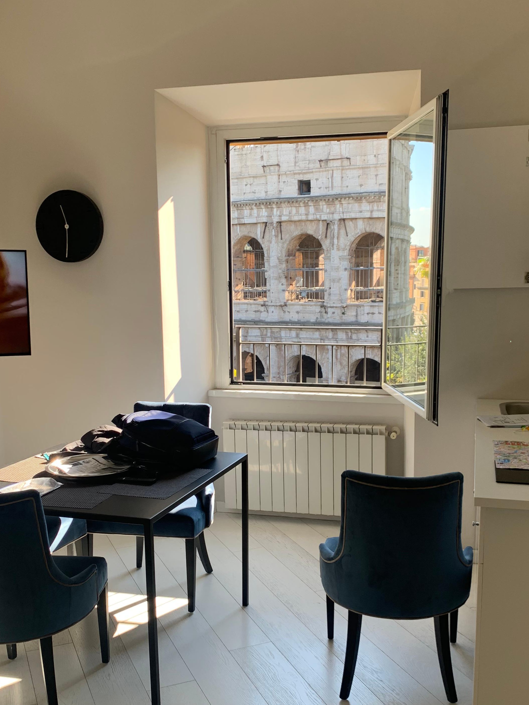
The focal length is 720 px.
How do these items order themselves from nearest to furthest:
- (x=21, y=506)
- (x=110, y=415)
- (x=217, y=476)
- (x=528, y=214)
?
(x=21, y=506)
(x=217, y=476)
(x=528, y=214)
(x=110, y=415)

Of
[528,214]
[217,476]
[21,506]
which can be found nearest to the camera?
[21,506]

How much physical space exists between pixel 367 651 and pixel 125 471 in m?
1.22

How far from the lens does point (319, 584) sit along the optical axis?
3.48 metres

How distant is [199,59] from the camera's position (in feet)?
13.1

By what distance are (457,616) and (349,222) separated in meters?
2.60

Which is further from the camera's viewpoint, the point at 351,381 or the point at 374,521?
the point at 351,381

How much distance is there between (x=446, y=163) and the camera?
10.3 ft

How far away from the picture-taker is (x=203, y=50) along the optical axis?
3.97 meters

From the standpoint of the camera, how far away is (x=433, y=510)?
2226 mm

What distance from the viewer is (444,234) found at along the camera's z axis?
3439 millimetres

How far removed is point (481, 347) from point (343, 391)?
3.79 ft

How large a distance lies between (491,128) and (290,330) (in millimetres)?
1785

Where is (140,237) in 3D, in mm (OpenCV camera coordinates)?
(-704, -650, 4163)

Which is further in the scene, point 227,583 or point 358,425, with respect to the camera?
point 358,425

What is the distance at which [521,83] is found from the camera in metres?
3.52

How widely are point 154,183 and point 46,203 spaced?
2.14 ft

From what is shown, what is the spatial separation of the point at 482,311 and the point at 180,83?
203 cm

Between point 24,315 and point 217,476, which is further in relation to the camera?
point 24,315

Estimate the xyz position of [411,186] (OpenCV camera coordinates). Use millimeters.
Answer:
(736, -827, 3647)

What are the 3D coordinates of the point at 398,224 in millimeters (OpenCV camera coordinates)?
(712, -674, 3863)

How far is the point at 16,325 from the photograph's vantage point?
3701 mm

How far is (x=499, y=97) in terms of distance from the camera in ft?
11.6
